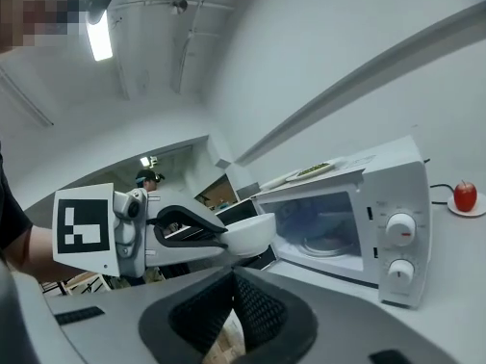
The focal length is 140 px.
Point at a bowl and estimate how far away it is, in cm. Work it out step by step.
Location: (248, 238)
Edges: (227, 244), (275, 229)
Apparent size = sqrt((275 - 227)^2 + (244 - 229)^2) = 50 px
True size ≈ 6.7 cm
Depth = focal length * true size / apparent size = 140 * 6.7 / 50 = 18.8 cm
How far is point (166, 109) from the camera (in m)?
2.233
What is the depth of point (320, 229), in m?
0.472
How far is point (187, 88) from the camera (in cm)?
228.7
